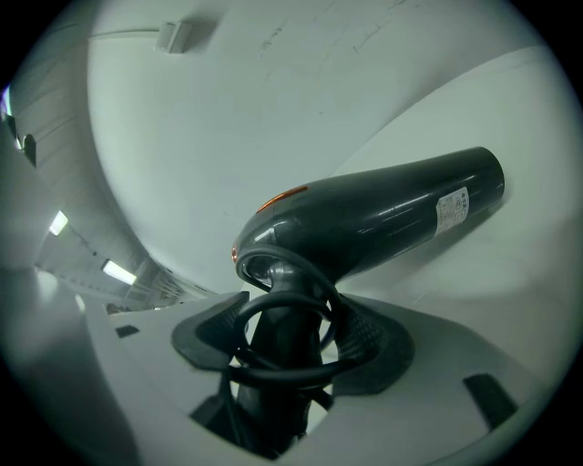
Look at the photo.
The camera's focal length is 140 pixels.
### Point to the hair dryer, then give the depth in cm. Answer in JSON.
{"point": [365, 223], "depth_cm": 9.2}

### Find the depth of the surface at [271, 181]. Answer in cm. Answer in JSON.
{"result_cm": 41.3}

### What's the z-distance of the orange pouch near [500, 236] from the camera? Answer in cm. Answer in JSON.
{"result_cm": null}

